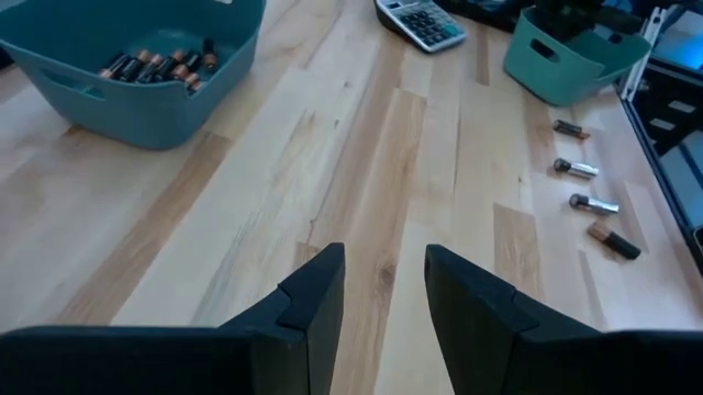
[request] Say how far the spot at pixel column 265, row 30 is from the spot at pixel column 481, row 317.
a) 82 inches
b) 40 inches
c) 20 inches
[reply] c
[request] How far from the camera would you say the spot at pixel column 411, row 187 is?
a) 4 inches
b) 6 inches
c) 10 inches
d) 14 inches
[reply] d
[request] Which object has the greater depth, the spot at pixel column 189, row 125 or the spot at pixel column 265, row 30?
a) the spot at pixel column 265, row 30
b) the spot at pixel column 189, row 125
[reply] a
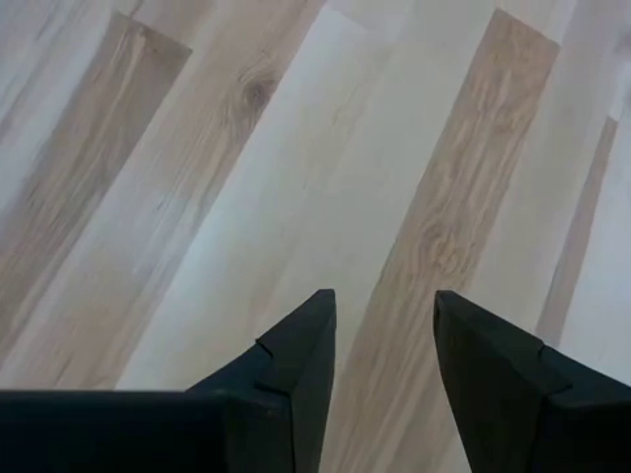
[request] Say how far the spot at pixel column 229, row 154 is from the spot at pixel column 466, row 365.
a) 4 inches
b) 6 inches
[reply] b
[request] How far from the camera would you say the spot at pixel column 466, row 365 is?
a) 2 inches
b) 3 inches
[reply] b
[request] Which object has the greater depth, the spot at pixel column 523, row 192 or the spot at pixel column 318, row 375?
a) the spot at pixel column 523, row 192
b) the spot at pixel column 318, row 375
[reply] a
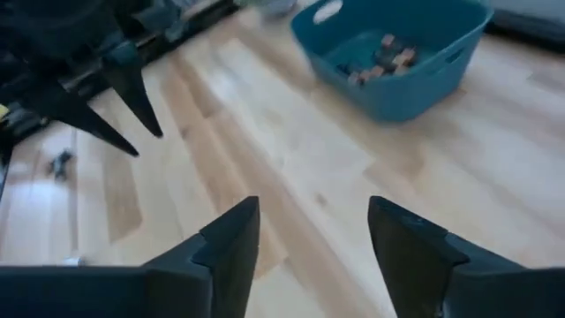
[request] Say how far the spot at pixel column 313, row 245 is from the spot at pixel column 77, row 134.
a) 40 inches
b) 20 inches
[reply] b
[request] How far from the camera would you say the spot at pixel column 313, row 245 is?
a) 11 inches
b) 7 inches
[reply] a
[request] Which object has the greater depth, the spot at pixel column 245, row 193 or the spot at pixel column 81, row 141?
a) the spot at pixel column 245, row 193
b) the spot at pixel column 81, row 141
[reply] b
